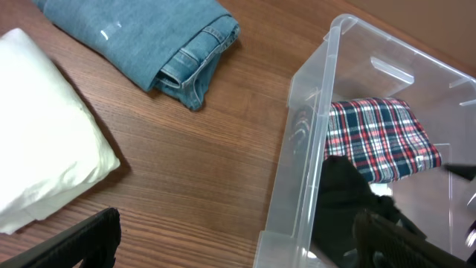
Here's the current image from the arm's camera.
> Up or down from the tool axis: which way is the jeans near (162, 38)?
up
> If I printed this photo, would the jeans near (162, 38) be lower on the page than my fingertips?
no
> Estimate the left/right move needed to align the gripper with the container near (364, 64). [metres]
right: 0.184
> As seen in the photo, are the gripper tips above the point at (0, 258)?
yes
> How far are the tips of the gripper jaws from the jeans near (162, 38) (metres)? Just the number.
0.297
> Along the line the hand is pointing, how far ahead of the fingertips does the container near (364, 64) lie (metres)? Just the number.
0.288
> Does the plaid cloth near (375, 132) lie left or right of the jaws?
right
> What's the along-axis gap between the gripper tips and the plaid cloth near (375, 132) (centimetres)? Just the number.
26.3
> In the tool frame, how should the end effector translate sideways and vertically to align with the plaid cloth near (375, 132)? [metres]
right: 0.212, down: 0.088
